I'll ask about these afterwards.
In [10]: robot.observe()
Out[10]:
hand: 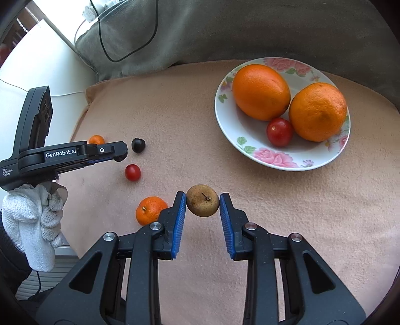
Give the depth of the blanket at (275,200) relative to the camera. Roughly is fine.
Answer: 15 centimeters.
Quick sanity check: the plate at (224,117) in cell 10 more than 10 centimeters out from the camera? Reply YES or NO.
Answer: YES.
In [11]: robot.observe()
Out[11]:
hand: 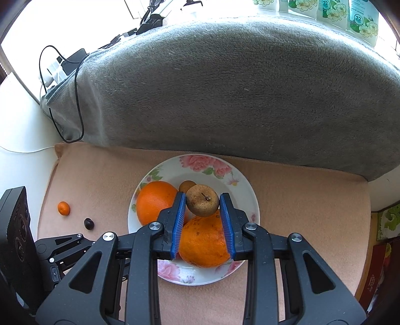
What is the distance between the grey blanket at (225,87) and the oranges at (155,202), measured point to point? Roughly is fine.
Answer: 14 centimeters.
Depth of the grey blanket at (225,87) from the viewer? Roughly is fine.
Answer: 11 centimeters.
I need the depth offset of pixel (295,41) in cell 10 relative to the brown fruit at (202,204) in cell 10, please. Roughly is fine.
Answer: 3 centimeters.
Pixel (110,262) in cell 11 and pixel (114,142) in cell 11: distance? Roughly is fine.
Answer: 23 centimeters.
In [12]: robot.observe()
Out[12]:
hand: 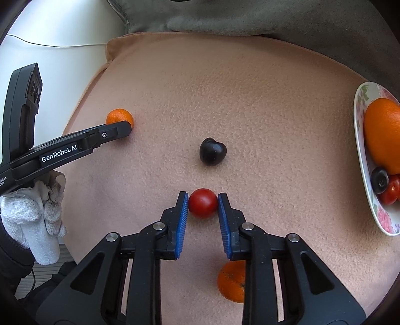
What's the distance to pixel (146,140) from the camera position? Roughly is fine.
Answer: 17 centimeters.
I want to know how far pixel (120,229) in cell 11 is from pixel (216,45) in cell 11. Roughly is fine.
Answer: 29 centimeters.
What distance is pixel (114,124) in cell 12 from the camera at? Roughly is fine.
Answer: 15 centimeters.
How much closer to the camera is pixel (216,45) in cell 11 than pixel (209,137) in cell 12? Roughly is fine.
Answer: 5 centimeters.
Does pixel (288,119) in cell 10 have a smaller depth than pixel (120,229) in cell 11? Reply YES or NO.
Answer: YES.
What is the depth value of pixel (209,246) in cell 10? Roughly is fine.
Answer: 15 centimeters.
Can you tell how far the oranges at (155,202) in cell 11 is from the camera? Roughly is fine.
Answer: 16 centimeters.
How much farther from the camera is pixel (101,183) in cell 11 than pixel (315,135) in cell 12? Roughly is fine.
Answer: 16 centimeters.
